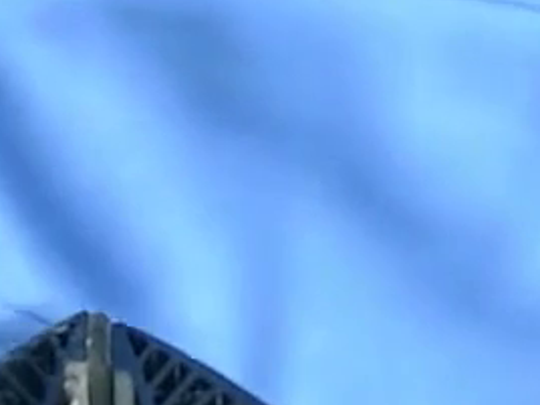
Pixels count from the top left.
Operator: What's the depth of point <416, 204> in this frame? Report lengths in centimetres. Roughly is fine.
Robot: 14 centimeters
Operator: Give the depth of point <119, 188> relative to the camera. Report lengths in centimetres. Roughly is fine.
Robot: 14 centimeters
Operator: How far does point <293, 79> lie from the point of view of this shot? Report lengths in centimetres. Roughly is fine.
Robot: 14 centimeters
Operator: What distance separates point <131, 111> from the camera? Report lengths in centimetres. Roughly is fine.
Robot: 14 centimeters
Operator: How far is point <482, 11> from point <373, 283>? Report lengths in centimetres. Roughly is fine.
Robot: 4 centimeters
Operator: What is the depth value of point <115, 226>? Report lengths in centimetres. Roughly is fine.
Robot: 14 centimeters
